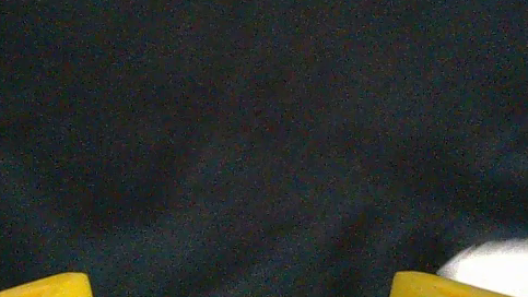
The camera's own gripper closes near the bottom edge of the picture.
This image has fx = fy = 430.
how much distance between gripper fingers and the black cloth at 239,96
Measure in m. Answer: 0.09 m
